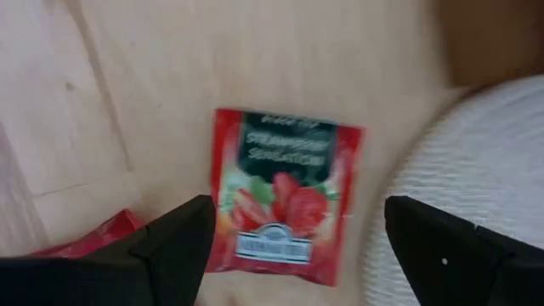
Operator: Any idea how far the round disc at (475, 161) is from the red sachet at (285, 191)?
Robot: Best guess: 9.0 centimetres.
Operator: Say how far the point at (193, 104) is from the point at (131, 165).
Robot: It comes to 4.0 centimetres.
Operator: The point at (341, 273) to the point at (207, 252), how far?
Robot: roughly 7.3 centimetres
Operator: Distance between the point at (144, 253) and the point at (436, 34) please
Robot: Just about 14.1 centimetres.
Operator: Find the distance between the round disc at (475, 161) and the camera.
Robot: Roughly 12.7 centimetres from the viewpoint.
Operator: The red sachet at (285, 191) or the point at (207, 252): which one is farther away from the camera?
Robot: It's the red sachet at (285, 191).
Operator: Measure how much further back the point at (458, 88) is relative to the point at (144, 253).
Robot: 6.6 centimetres.
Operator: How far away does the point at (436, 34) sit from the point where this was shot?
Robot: It's about 12.2 centimetres away.
